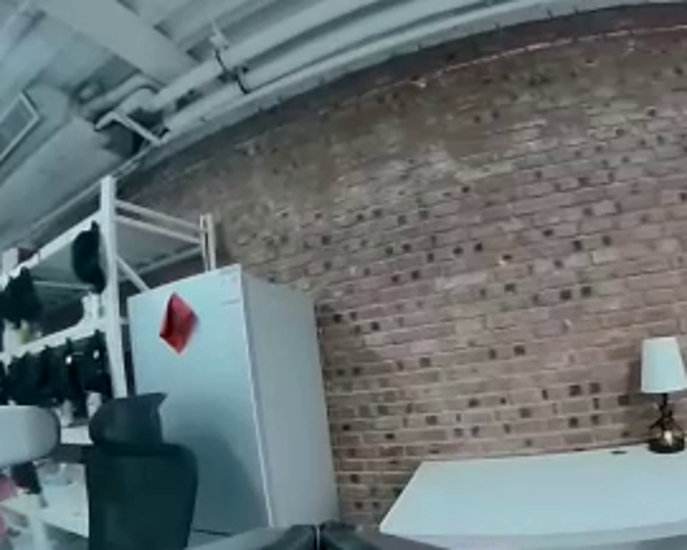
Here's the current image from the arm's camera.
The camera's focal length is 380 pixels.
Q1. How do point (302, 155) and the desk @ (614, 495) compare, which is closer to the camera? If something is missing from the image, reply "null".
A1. The desk @ (614, 495)

